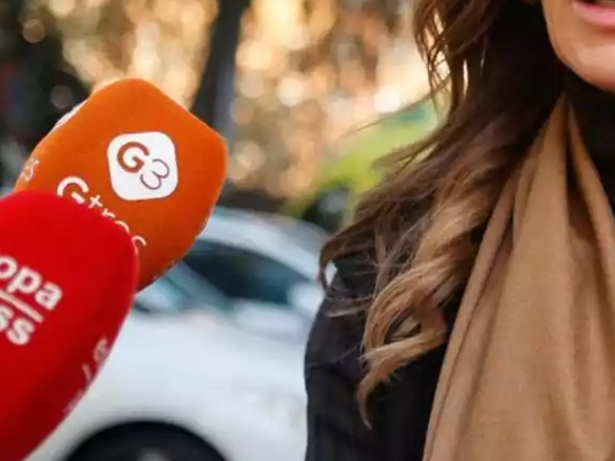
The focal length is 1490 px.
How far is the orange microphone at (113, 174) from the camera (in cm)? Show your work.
Edges: (61, 118), (201, 232)
Physical span across the line of sight ≈ 19.4 cm
Apparent span = √((201 − 61)² + (232 − 118)²) = 181 px
Distance = focal length × physical span ÷ apparent span = 1490 × 19.4 ÷ 181 = 159.7 cm
